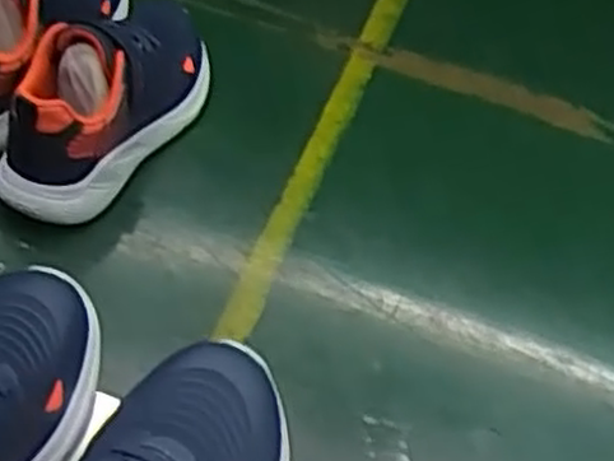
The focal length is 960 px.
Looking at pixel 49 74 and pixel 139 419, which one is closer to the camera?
pixel 139 419

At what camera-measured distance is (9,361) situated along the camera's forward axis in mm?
438

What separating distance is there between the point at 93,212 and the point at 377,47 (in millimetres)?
284

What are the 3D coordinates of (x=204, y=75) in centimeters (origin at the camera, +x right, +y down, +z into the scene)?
(-7.3, -11.0, 68.4)

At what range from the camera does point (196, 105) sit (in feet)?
2.21

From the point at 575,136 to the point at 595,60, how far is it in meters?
0.41

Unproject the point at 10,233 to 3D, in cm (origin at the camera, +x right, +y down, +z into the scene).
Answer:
(-18.7, 0.2, 59.7)

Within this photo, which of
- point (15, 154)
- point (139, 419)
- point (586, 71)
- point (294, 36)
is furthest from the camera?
point (586, 71)

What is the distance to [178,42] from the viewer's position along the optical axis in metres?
0.69

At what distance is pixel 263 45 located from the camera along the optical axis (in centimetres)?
76.2

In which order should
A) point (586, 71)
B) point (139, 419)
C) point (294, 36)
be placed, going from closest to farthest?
point (139, 419) < point (294, 36) < point (586, 71)

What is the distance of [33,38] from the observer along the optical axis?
0.61 meters

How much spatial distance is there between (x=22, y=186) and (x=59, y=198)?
0.92 inches

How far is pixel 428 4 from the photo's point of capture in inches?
45.26

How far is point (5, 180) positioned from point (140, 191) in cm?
9.3

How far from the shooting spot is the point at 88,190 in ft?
1.96

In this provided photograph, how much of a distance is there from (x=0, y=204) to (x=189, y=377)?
0.22m

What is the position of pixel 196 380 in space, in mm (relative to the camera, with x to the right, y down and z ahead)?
(-53, 72, 460)

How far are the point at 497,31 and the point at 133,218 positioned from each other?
66.2 centimetres

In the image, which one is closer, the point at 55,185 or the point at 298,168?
the point at 55,185

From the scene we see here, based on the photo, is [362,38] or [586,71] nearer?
[362,38]

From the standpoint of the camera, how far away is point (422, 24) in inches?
46.20

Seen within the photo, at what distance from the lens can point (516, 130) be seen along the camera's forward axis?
2.479ft
